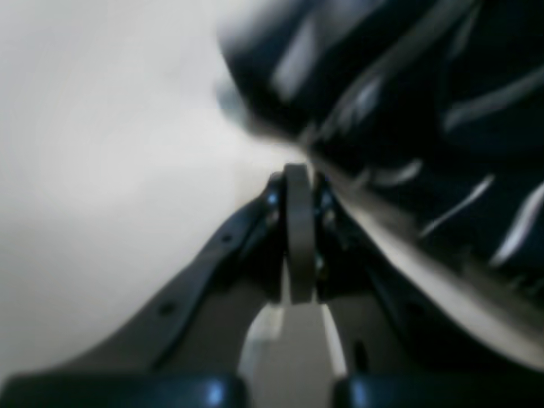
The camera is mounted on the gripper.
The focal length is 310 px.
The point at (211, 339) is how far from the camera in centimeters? 6.9 cm
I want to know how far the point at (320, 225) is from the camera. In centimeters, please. 9.1 cm
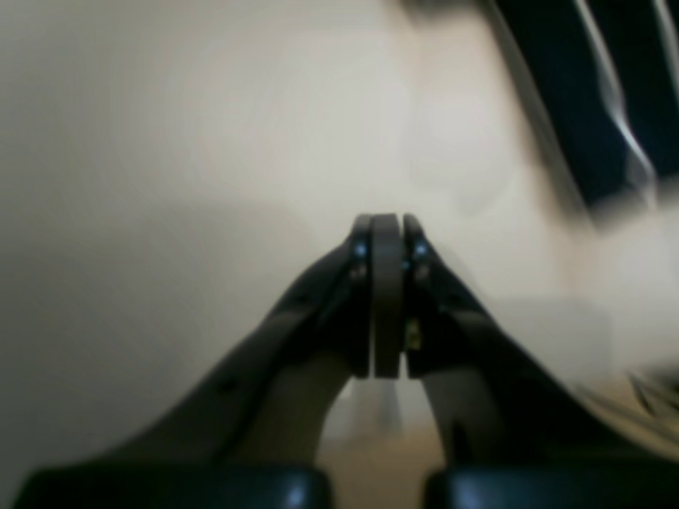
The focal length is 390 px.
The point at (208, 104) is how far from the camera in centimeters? 14.4 cm
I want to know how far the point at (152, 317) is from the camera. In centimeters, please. 15.3 cm
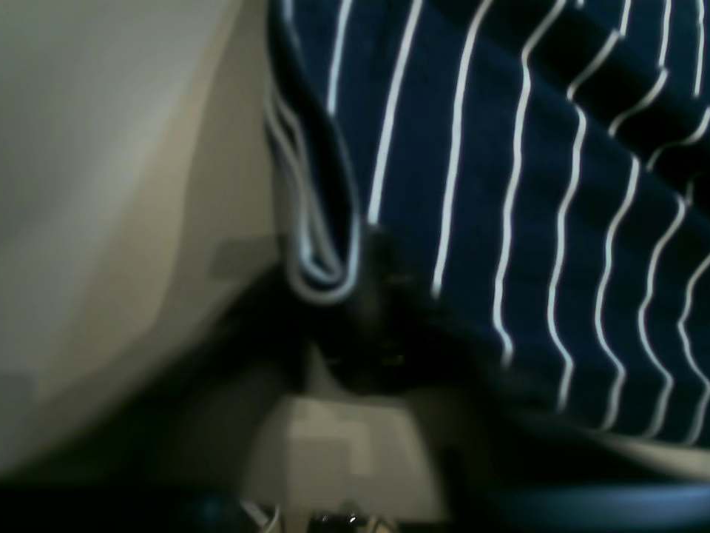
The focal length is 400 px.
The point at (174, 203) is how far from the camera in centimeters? 12.5 cm
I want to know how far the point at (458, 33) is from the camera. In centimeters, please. 14.6 cm
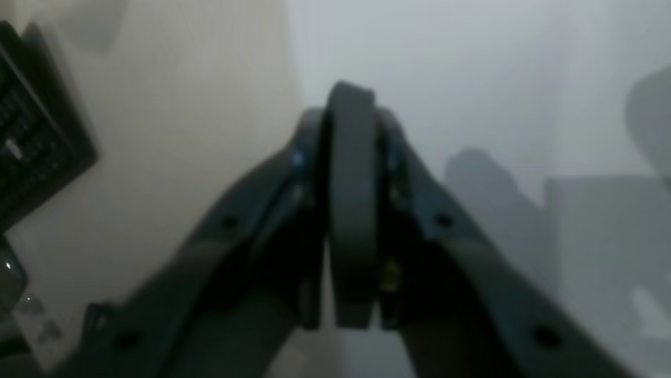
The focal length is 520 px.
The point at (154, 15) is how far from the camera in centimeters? 32.3 cm
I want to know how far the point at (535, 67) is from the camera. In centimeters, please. 19.4 cm
